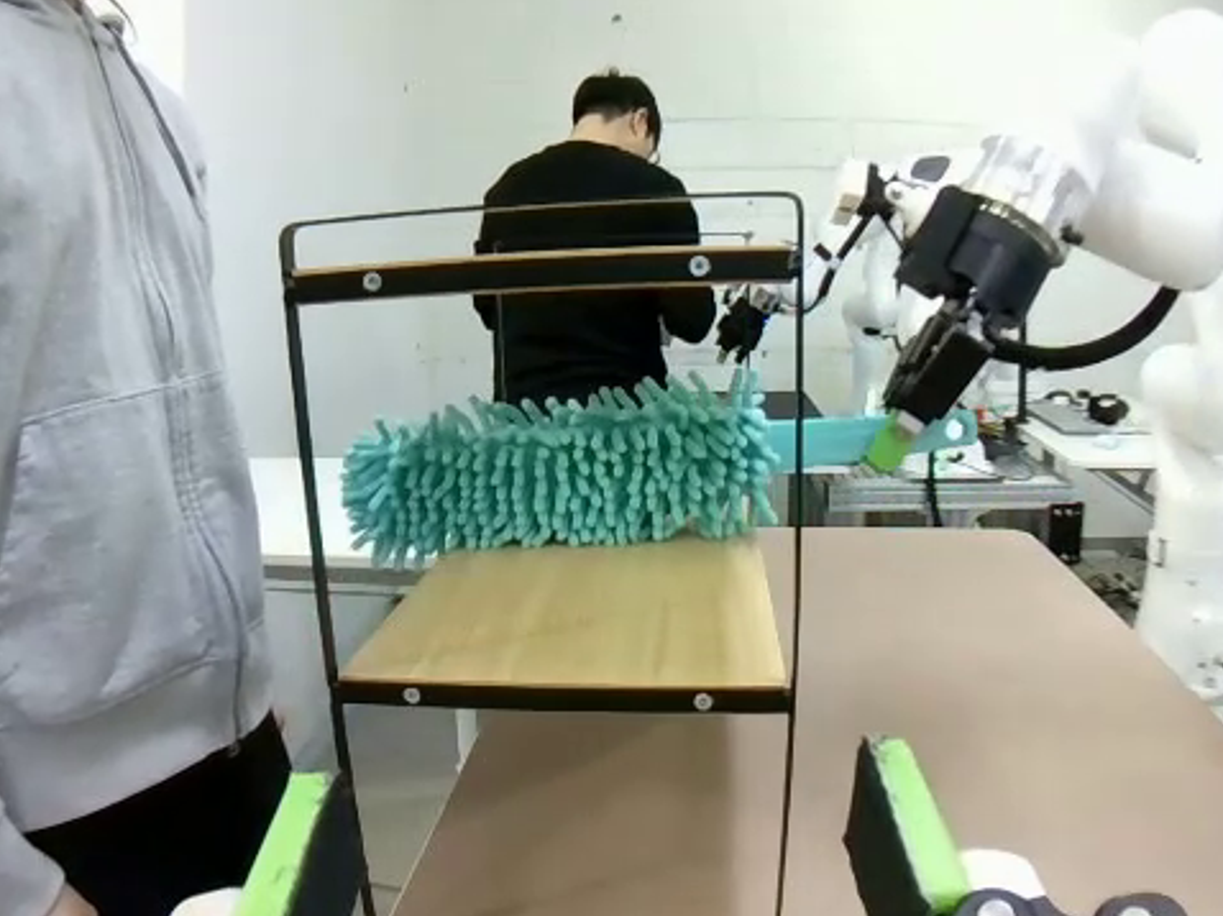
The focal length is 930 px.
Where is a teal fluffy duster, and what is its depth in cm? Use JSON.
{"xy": [661, 461], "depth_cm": 56.5}
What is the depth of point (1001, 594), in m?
0.876
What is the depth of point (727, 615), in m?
0.454
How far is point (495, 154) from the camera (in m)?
3.561
